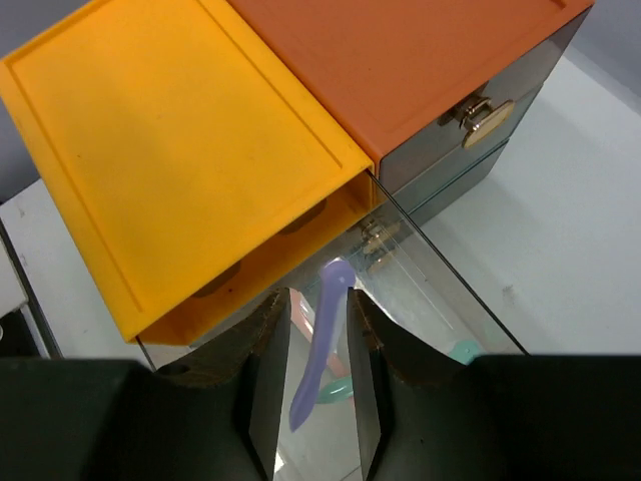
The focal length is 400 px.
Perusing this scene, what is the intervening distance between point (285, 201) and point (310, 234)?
6.6 centimetres

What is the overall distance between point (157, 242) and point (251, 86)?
11.0 cm

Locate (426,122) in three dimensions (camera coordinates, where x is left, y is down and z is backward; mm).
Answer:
(-61, -65, -219)

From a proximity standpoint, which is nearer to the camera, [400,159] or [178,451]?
[178,451]

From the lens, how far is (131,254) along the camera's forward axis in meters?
0.22

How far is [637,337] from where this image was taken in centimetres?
38.0

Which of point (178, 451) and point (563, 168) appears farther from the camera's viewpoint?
point (563, 168)

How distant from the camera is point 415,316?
413 mm

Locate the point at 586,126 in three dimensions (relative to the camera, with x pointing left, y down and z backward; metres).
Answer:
(-0.312, -0.130, -0.452)

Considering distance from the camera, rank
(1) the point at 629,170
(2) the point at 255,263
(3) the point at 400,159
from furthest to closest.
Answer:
(1) the point at 629,170 → (2) the point at 255,263 → (3) the point at 400,159

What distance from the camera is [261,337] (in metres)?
0.09

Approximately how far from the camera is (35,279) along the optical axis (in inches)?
19.02

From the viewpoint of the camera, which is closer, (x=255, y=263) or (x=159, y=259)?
(x=159, y=259)

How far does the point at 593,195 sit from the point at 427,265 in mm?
199

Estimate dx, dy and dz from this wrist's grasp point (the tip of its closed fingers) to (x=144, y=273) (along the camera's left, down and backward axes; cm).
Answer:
(9.4, -0.2, -6.6)

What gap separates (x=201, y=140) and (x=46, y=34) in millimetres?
152

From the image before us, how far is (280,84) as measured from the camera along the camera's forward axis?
23.9 cm

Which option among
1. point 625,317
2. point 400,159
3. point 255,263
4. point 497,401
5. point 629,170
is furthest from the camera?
point 629,170

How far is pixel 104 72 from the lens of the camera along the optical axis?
263 mm

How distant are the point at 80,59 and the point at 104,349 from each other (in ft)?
1.04

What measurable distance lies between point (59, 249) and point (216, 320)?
13.42 inches

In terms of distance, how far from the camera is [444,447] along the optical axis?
4.2 centimetres

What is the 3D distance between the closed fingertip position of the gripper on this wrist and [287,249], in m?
0.13

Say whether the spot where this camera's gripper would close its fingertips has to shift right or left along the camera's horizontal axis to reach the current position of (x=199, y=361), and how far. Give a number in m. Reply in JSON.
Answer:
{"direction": "left", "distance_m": 0.023}

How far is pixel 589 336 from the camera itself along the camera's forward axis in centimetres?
38.6

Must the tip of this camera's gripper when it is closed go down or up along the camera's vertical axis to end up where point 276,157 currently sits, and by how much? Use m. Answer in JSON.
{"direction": "up", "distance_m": 0.067}

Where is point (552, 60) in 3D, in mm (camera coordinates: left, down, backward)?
(-159, -120, -263)
